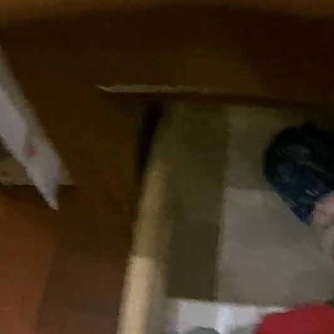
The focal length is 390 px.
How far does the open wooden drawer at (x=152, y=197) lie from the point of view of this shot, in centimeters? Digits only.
20.3
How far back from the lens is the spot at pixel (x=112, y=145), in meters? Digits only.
0.192
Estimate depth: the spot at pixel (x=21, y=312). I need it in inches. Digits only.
20.1
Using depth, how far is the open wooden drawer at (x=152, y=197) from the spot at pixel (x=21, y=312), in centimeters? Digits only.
41.8
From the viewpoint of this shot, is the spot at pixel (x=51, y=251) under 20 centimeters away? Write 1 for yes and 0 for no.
0
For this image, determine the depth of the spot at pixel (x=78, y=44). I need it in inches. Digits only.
4.9
